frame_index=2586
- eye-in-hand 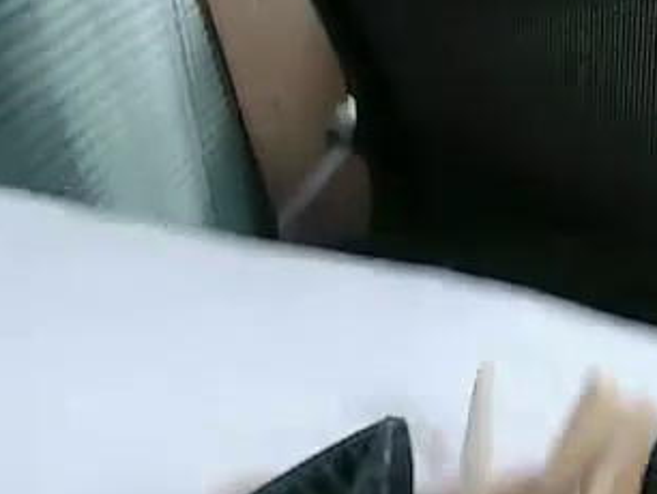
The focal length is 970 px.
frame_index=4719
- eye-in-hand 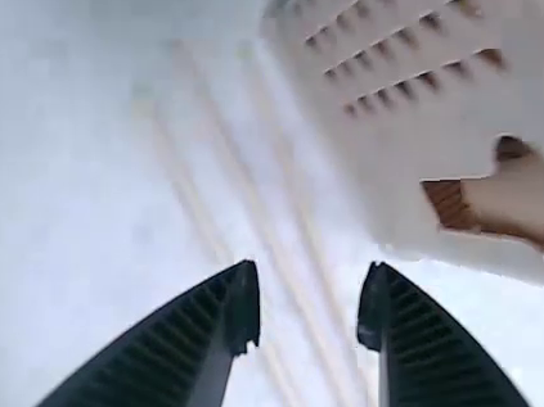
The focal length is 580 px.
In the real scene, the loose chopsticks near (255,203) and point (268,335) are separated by 0.07 meters, point to point.
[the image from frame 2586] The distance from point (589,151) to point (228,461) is 0.29 meters.
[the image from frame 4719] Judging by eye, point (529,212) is 0.20 meters from the camera.
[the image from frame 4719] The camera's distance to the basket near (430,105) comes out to 0.20 meters.
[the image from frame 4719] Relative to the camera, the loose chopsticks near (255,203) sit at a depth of 0.29 meters.
